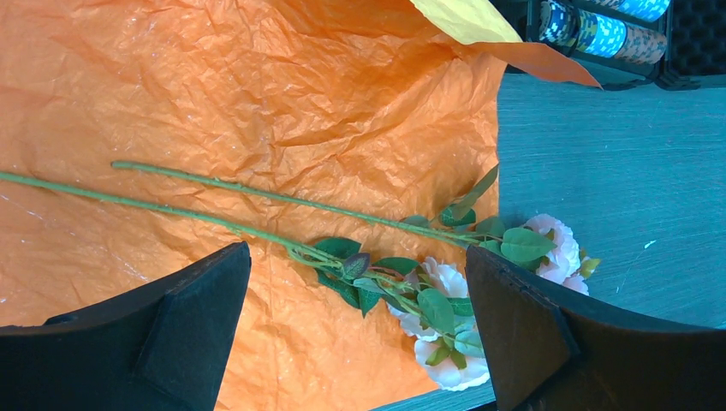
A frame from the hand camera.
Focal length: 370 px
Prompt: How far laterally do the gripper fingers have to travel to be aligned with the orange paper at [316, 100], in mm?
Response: The left-right offset of the orange paper at [316, 100] with respect to the end effector is 38 mm to the left.

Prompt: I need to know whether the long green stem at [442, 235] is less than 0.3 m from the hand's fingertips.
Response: yes

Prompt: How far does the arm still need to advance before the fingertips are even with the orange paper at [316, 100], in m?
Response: The forward distance from the fingertips along the tool axis to the orange paper at [316, 100] is 0.203 m.

